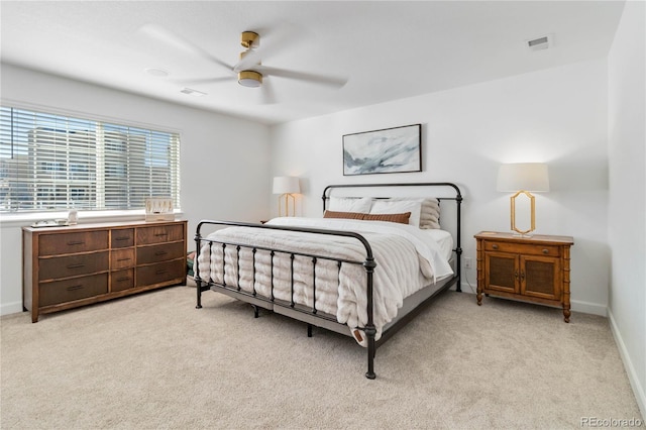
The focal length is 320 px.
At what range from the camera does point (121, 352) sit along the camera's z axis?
235 cm

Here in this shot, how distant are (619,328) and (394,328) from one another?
5.72 feet

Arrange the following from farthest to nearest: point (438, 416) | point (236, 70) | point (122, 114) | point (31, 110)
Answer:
1. point (122, 114)
2. point (31, 110)
3. point (236, 70)
4. point (438, 416)

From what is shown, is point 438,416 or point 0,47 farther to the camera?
point 0,47

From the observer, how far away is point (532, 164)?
3094mm

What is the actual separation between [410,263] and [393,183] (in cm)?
208

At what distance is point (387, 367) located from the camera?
214 cm

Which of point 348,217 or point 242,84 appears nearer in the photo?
point 242,84

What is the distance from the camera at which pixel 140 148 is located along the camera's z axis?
4250 millimetres

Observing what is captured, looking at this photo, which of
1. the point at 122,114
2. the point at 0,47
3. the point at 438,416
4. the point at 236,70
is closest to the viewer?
the point at 438,416

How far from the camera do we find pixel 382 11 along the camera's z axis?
2.27 metres

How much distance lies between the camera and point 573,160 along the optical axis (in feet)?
10.5

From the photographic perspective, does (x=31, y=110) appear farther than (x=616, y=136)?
Yes

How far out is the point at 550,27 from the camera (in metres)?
2.50

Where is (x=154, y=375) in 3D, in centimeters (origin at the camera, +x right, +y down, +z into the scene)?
(-107, 103, 204)

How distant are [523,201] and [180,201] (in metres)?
4.40

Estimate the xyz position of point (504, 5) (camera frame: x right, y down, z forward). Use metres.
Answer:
(1.25, -1.44, 2.21)

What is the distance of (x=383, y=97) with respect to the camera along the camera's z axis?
423 cm

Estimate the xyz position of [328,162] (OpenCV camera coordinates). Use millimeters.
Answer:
(89, -852, 5156)

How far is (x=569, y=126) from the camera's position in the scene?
3205mm

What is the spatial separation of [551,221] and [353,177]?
253 cm

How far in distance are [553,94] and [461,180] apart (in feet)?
4.00

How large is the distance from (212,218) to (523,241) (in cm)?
424
